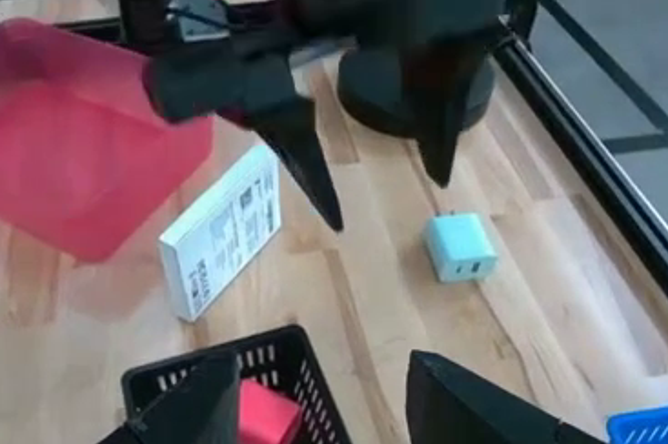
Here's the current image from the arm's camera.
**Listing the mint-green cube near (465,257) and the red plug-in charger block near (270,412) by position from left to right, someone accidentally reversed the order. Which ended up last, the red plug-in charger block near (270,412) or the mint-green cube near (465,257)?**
The red plug-in charger block.

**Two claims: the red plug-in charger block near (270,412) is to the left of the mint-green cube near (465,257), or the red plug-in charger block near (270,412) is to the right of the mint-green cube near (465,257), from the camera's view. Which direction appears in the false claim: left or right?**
Right.

